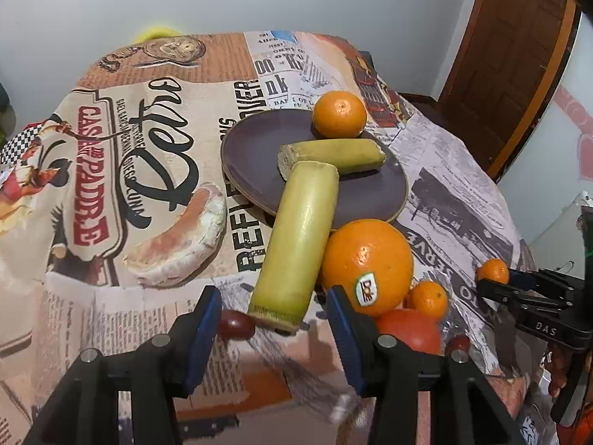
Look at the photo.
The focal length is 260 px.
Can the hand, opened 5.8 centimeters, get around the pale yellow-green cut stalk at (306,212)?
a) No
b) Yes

b)

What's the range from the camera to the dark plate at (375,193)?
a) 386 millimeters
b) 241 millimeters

b)

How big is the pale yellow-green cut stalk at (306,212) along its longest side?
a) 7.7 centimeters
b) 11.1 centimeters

b)

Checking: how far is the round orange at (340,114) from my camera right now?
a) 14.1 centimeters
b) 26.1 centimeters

b)

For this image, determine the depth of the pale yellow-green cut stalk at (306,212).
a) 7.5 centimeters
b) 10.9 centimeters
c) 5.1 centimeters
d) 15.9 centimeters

d)

